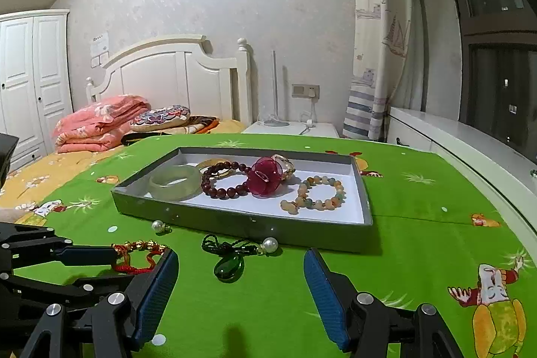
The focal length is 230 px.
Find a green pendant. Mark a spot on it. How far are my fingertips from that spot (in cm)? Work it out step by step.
Where the fingertips would meet: at (244, 259), depth: about 12.9 cm
Green pendant: at (228, 268), depth: about 18.1 cm
Ahead = object depth - fingertip depth = 18.1 - 12.9 = 5.2 cm
Right of the fingertips: about -1.2 cm
Down from the fingertips: about 2.2 cm
Total distance = sqrt(ahead^2 + right^2 + down^2) = sqrt(5.2^2 + (-1.2)^2 + 2.2^2) = 5.8 cm
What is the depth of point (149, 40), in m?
1.307
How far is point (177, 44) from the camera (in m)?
1.298
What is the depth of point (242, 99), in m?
1.397
